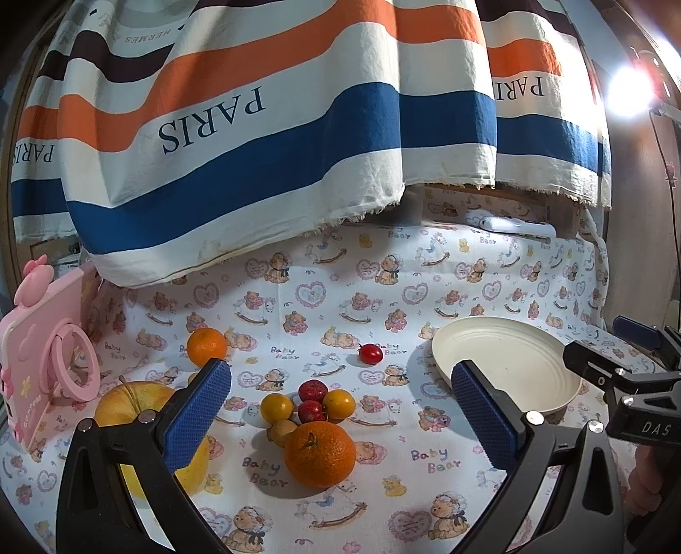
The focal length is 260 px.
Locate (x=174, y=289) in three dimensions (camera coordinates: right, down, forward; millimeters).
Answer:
(-210, 7, 285)

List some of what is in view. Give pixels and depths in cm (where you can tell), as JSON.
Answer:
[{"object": "yellow apple", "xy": [128, 409]}, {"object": "bear-print cloth", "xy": [341, 298], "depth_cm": 31.6}]

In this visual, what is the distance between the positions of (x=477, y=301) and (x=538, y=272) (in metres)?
0.134

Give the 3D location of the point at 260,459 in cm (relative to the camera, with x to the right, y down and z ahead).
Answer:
(-6.1, 13.6, 16.3)

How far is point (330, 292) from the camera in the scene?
31.3cm

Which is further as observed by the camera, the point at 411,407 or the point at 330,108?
the point at 411,407

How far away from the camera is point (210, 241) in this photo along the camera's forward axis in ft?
0.771

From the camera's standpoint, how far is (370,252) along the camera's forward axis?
0.303m

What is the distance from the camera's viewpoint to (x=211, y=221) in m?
0.232

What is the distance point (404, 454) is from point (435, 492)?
43mm

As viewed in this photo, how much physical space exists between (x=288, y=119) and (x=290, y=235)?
0.120 metres

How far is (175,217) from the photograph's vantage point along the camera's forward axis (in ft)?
0.749

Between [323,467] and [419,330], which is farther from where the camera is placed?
[419,330]

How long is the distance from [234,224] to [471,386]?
0.235 meters

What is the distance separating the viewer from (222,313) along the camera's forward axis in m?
0.304

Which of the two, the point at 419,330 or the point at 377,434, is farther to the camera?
the point at 419,330

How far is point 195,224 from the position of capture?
0.231 m

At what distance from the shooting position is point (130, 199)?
0.692 feet
